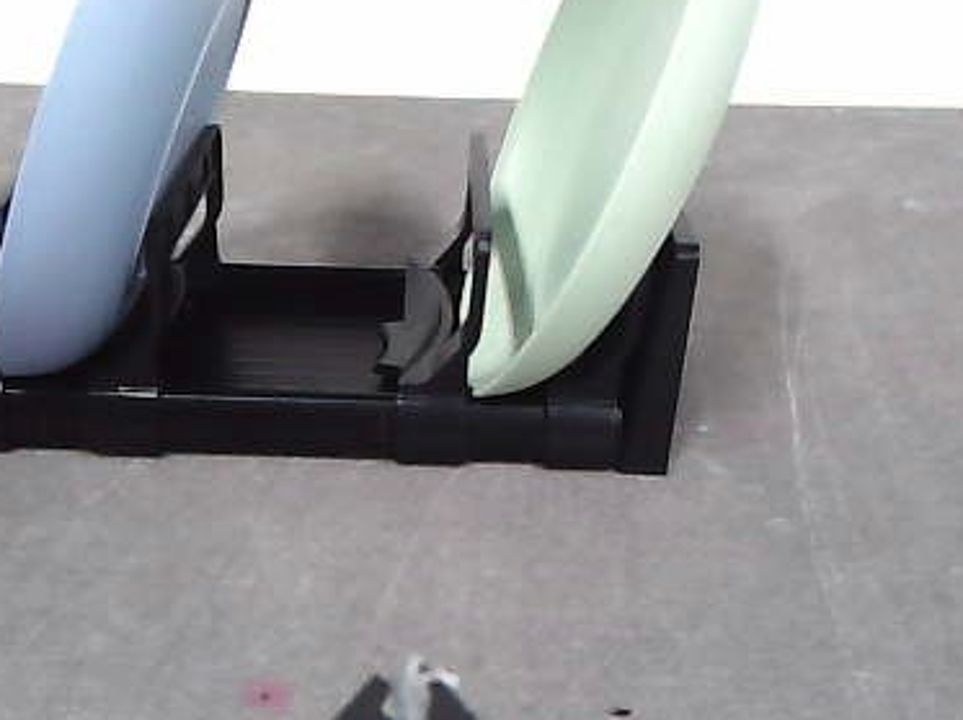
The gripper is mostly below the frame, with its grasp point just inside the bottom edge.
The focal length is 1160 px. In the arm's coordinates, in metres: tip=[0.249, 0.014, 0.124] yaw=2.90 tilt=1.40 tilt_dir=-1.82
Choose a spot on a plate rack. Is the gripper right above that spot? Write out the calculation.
Plate rack: pixel (220, 365)
Where the gripper would land: below the image
Error right in the image ≈ -0.068 m
Error up in the image ≈ 0.290 m
Image right, in the arm's axes = (cos(yaw), sin(yaw)) = (cos(2.90), sin(2.90)) = (-0.971, 0.239)
Image up, in the arm's axes = (-sin(yaw), cos(yaw)) = (-0.239, -0.971)
Move = error right × image right + error up × image up = -0.068 × (-0.971, 0.239) + 0.290 × (-0.239, -0.971) = (-0.003, -0.298) m
New position = tip + move = (0.249, 0.014) + (-0.003, -0.298) = (0.246, -0.284) m
Distance to move = √((-0.003)² + (-0.298)²) = 0.298 m
Lined up (within 0.02 m)? 0.298 ≥ 0.02, so no
